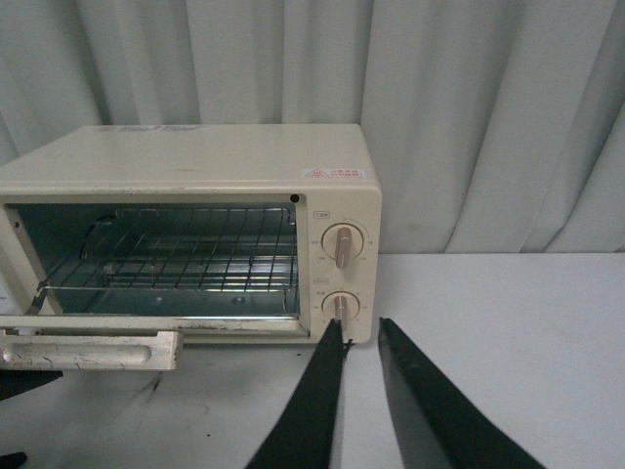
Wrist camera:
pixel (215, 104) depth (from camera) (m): 0.476
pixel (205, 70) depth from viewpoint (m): 0.452
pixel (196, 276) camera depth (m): 0.492
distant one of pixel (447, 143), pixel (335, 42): pixel (447, 143)
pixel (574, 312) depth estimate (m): 0.493
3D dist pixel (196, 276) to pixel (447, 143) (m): 0.363
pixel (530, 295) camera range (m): 0.521
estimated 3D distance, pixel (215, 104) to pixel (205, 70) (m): 0.040
